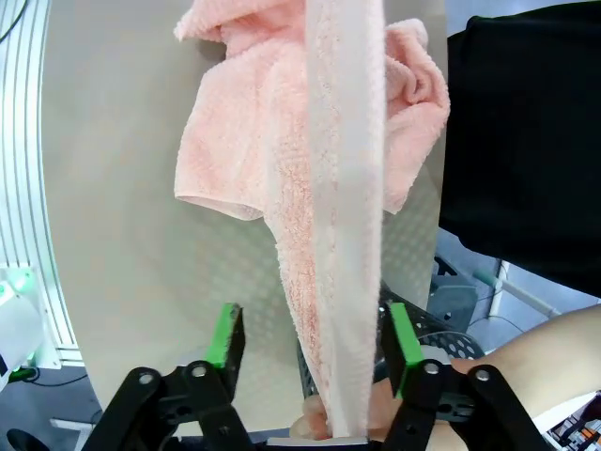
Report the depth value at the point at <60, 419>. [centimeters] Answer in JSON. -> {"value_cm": 142.2}
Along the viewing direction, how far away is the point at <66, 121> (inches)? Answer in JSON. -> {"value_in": 14.3}
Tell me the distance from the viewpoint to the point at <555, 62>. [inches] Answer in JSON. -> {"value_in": 11.9}
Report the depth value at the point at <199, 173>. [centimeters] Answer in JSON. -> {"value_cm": 39.3}
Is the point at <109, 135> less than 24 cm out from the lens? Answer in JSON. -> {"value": false}
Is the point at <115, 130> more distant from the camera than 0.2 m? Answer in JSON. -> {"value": true}
